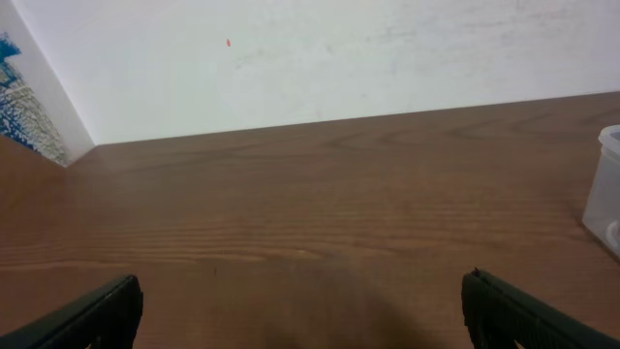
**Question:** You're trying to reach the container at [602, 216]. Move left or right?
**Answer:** right

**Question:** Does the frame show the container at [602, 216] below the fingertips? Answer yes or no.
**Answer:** no

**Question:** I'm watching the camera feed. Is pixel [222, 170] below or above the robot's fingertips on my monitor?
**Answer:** above

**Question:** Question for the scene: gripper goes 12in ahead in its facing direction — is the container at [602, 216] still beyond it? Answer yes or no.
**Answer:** no

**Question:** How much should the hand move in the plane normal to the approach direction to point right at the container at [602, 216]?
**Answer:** right 10.4in, then down 3.4in

